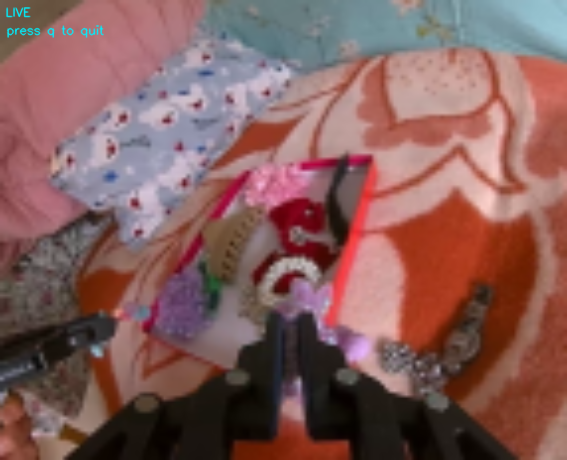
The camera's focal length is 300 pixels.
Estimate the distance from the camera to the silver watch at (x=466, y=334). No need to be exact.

roughly 189 millimeters

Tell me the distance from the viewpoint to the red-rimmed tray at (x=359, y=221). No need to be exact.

roughly 298 millimeters

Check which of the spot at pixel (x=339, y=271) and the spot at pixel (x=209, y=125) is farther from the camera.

the spot at pixel (x=209, y=125)

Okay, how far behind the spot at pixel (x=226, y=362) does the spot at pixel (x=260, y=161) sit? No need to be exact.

roughly 263 millimeters

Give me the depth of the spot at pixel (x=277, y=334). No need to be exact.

roughly 100 millimeters

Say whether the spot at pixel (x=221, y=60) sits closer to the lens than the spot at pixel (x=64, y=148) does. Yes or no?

no

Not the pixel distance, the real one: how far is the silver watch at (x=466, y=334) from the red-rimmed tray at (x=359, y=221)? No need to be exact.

roughly 155 millimeters

